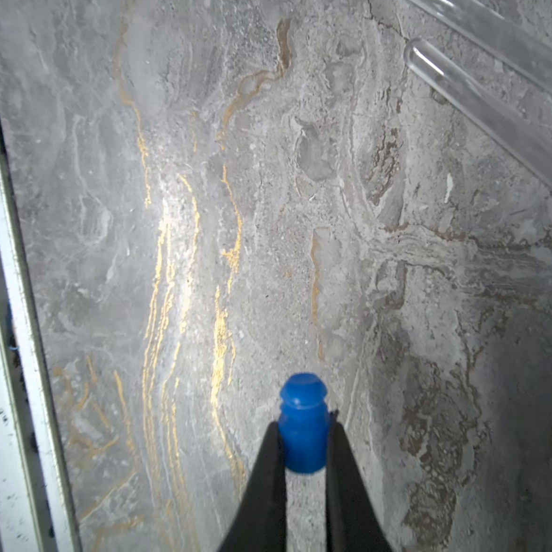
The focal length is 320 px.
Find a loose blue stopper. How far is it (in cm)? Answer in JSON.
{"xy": [301, 402], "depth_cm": 8.7}
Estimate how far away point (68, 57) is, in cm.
17.5
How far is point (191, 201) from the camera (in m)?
0.174
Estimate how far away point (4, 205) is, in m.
0.174
